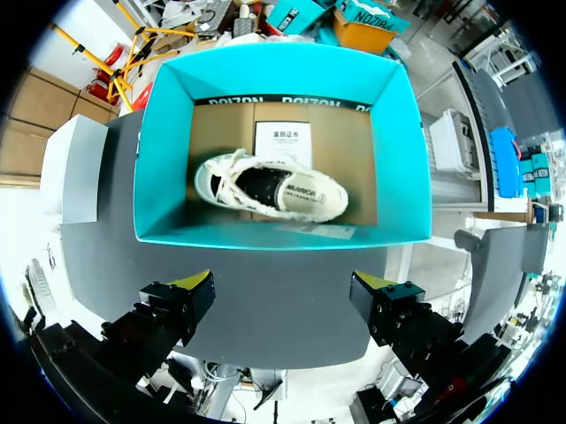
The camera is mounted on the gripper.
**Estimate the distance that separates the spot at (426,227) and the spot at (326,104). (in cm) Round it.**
29 centimetres

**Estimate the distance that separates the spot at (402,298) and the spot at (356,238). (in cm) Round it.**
15 centimetres

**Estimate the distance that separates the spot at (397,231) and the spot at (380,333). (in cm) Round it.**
24 centimetres

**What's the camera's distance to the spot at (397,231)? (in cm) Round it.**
26 centimetres

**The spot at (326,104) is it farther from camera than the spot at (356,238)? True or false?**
True

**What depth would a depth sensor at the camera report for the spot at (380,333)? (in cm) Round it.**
7 centimetres

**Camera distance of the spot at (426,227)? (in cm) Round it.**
20 centimetres

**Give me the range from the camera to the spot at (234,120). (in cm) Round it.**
34 centimetres

